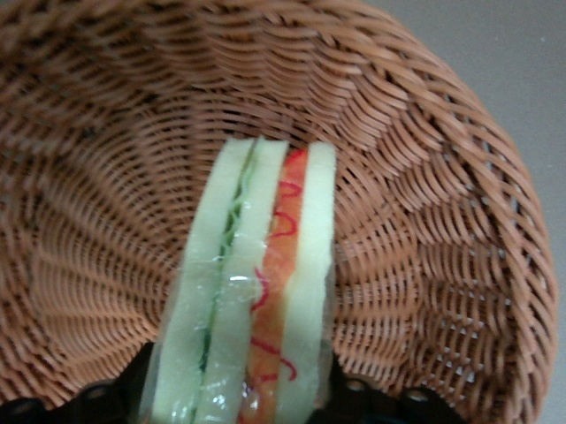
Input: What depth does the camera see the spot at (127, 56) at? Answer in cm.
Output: 14.2 centimetres
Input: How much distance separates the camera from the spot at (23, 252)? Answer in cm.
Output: 18.6 centimetres
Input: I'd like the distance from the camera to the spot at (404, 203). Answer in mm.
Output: 163 millimetres
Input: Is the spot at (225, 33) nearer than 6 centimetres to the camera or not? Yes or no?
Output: no
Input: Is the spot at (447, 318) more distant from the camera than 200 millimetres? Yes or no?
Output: no
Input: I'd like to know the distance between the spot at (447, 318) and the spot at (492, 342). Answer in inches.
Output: 0.9 inches
